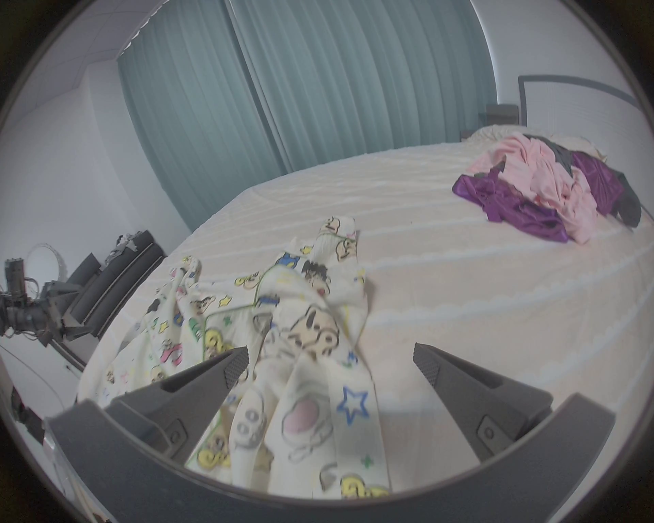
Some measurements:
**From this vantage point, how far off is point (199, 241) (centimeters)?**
56.7

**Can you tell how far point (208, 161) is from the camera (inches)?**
53.2

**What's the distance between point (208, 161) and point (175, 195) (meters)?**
0.728

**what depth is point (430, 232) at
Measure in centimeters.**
22.9

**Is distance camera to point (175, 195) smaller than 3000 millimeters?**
yes

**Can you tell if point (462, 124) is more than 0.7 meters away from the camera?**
yes

